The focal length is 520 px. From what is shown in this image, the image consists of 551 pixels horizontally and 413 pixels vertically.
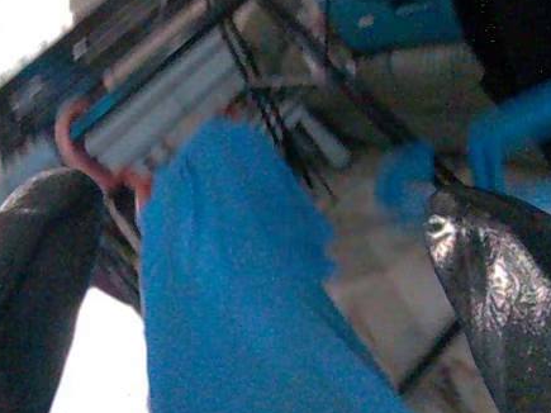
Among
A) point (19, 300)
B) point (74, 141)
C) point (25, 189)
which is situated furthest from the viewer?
point (74, 141)

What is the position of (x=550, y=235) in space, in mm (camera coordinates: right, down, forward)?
(39, 4, 77)

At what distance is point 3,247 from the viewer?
0.067 m

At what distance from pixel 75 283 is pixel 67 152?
30.1 centimetres

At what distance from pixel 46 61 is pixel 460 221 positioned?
0.991 meters

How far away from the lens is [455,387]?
0.997 metres

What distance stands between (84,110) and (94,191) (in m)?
0.303

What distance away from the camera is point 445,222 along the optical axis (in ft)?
0.321

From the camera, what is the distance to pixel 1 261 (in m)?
0.065

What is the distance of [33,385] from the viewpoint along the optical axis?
70mm

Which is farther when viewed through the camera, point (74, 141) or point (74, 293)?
point (74, 141)

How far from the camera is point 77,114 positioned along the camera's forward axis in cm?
36.9

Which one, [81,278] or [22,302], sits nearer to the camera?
[22,302]

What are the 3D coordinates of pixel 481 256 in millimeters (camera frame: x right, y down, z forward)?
(33, 8, 86)

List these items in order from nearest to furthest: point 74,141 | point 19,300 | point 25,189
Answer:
point 19,300 < point 25,189 < point 74,141

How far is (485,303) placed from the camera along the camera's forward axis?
8.6 cm

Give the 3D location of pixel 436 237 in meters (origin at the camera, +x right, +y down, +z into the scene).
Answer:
(0.031, 0.006, 0.102)

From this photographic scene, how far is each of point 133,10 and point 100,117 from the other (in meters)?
0.707

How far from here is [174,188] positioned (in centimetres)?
44.7

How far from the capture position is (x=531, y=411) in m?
0.077

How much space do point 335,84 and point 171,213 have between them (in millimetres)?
686
